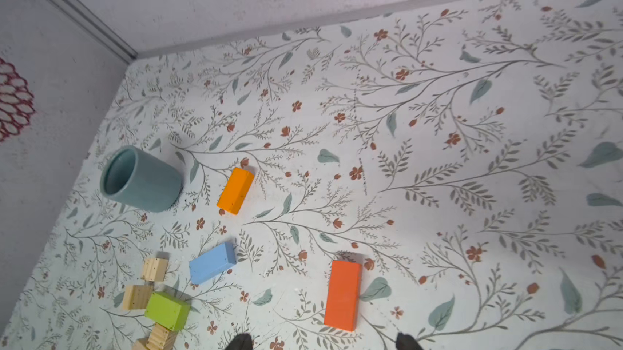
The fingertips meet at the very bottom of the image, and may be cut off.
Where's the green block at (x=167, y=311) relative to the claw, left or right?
left
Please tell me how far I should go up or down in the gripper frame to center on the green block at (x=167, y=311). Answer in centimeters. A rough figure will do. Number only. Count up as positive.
-16
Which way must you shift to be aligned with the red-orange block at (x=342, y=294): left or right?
right
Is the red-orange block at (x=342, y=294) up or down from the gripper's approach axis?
down
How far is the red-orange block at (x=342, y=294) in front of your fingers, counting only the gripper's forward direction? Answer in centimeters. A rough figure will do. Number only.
12
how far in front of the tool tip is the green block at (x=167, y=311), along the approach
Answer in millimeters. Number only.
165
